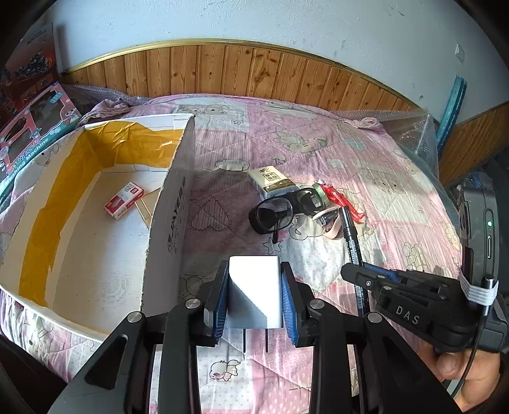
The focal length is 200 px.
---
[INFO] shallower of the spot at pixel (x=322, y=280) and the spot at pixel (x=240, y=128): The spot at pixel (x=322, y=280)
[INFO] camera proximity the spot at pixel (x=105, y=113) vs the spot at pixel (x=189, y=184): The spot at pixel (x=189, y=184)
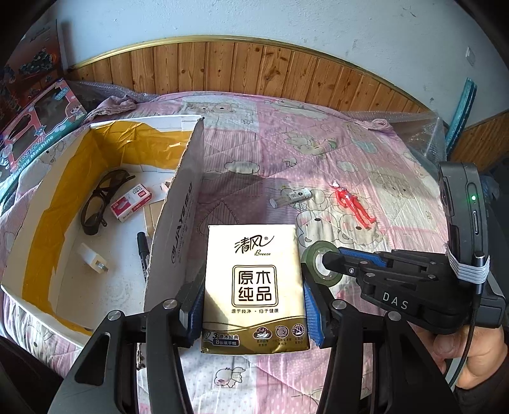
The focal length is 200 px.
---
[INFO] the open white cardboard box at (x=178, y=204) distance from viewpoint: 186 millimetres
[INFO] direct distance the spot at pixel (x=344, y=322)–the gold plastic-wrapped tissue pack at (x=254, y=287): 47 millimetres
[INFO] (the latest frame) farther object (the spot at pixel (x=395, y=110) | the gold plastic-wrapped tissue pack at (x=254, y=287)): The spot at pixel (x=395, y=110)
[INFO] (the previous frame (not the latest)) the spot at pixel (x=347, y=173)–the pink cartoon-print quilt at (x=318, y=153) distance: 91 millimetres
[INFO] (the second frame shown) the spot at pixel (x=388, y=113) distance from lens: 603 millimetres
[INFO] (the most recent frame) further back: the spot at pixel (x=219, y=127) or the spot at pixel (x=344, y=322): The spot at pixel (x=219, y=127)
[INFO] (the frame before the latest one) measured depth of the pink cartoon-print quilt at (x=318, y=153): 465 millimetres
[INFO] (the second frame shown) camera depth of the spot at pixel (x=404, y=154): 560 millimetres
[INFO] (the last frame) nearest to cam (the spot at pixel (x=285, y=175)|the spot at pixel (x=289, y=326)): The spot at pixel (x=289, y=326)
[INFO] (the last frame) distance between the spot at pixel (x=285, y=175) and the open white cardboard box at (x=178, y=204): 246 millimetres
